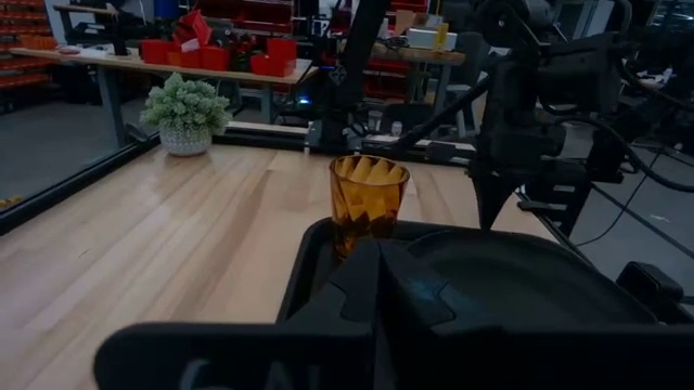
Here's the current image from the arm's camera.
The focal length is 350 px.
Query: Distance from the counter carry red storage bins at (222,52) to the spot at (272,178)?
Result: 2.10 m
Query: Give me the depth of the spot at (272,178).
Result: 0.66 m
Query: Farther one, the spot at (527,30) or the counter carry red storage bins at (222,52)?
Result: The counter carry red storage bins at (222,52)
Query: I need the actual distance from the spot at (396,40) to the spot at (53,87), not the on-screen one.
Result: 4.33 m
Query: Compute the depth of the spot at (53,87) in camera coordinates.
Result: 4.20 m
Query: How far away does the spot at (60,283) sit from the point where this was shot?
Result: 0.35 m
